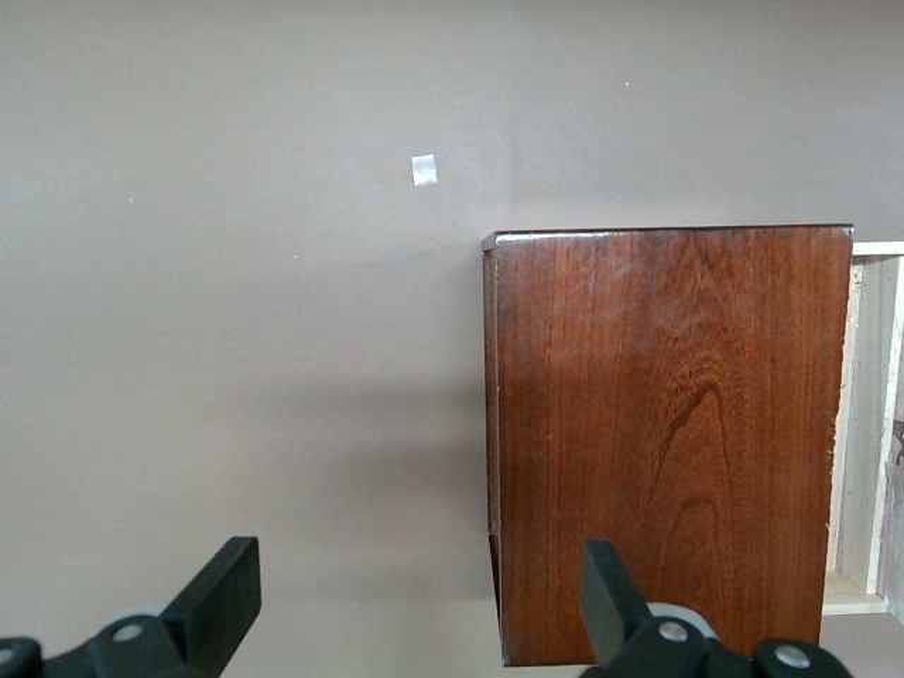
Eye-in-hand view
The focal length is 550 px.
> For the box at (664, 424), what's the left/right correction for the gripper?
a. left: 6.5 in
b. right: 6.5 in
b.
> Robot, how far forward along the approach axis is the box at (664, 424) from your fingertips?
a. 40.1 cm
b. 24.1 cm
b.
